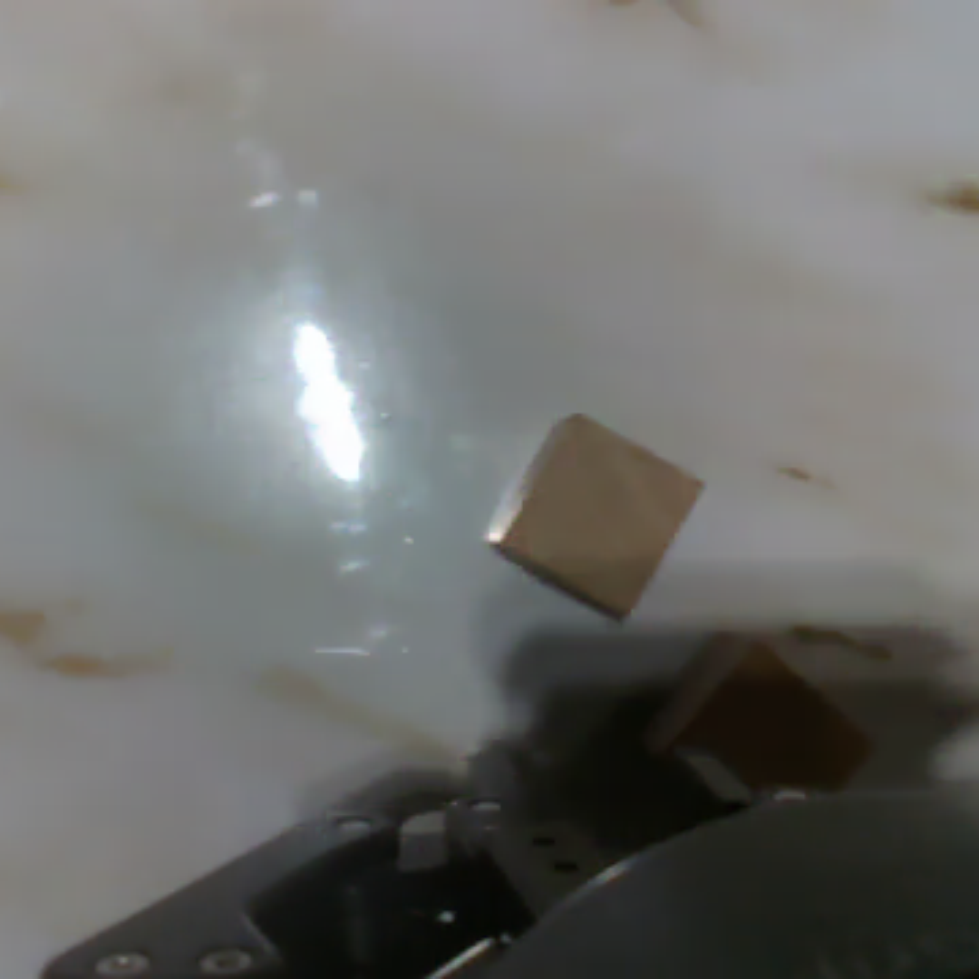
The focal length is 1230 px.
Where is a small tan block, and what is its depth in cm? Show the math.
Location: (591, 518)
Endpoints: (554, 582), (633, 443)
Size in pixels = sqrt((633 - 554)**2 + (582 - 443)**2) = 160 px
True size ~ 3.1 cm
Depth = focal length * true size / size in pixels = 1230 * 3.1 / 160 = 23.8 cm
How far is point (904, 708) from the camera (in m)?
0.264
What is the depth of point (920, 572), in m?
0.265
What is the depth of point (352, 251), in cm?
26.9
